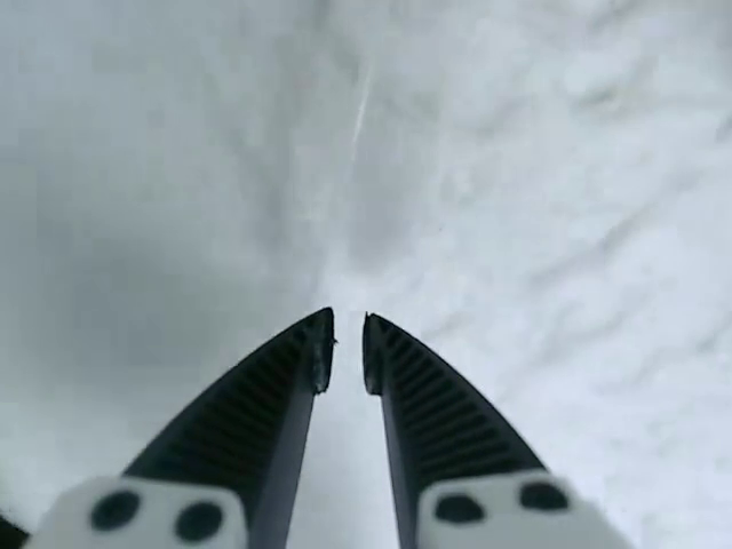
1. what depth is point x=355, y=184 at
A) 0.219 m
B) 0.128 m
B) 0.128 m
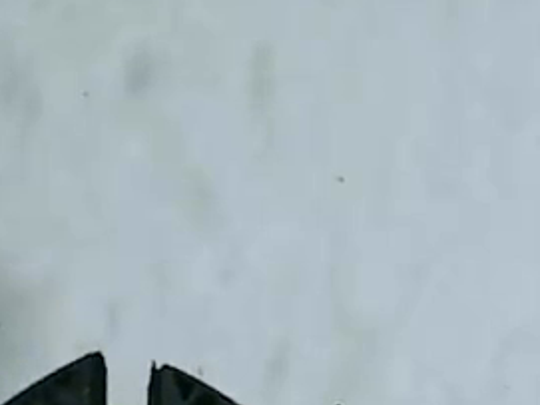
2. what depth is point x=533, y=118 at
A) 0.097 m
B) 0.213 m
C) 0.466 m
B) 0.213 m
